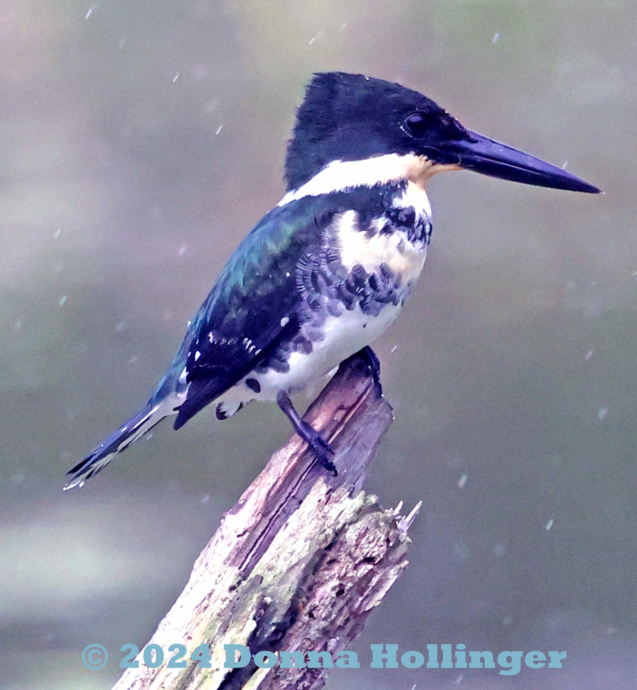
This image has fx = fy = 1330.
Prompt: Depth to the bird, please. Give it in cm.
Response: The depth of the bird is 35.5 cm.

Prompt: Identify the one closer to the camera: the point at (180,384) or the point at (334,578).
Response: Of the point at (334,578) and the point at (180,384), the one nearer the lens is the point at (334,578).

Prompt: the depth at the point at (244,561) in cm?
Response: The distance between the lens and the point at (244,561) is 33.4 cm.

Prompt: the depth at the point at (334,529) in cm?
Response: In camera coordinates, the point at (334,529) has a depth of 32.7 cm.

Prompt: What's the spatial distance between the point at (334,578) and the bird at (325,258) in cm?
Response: The actual distance between the point at (334,578) and the bird at (325,258) is close to 8.6 cm.

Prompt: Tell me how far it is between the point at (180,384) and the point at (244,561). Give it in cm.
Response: The distance separating the point at (180,384) and the point at (244,561) is roughly 6.6 cm.

